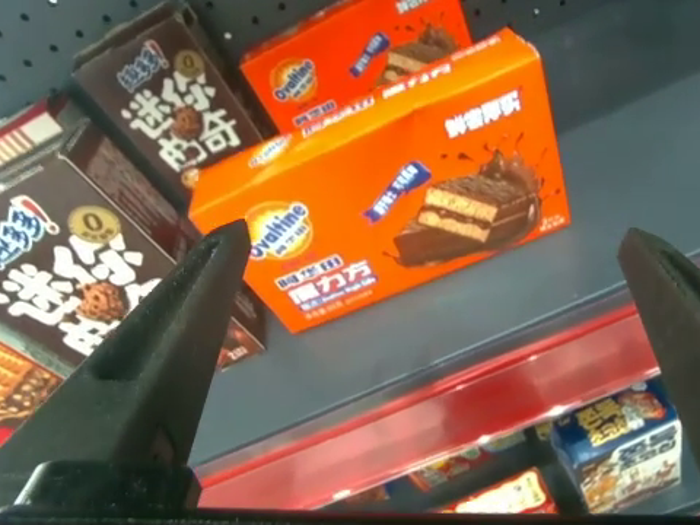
Prompt: What is the distance between the camera and point (78, 250) in cm? No need to be exact.
Response: 23

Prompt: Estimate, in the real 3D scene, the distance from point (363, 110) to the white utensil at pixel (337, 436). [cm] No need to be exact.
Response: No white utensil in view.

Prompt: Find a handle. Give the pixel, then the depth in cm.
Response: Not in frame.

Prompt: Estimate how far from the lens the orange wafer box at pixel (397, 190) is. [cm] No need to be exact.
Response: 23

